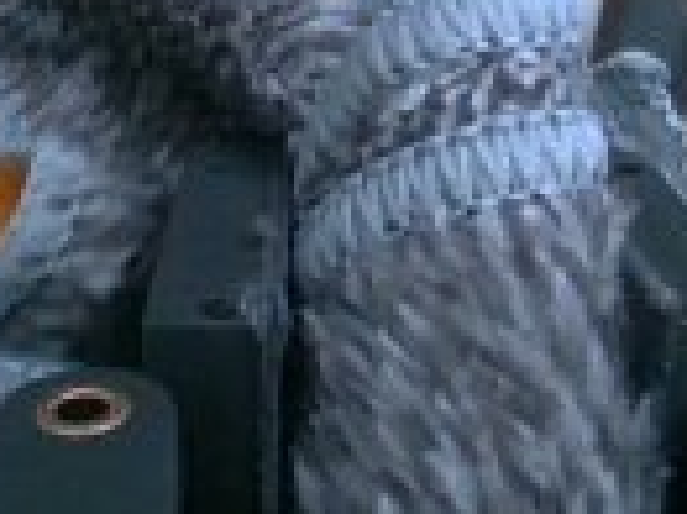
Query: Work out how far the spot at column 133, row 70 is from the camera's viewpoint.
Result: 118 mm
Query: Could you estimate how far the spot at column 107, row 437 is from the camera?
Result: 69 mm
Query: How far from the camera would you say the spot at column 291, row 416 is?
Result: 83 mm
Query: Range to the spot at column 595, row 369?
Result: 77 mm
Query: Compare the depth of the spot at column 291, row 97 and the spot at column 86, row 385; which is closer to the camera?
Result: the spot at column 86, row 385
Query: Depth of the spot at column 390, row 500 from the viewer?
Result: 77 mm
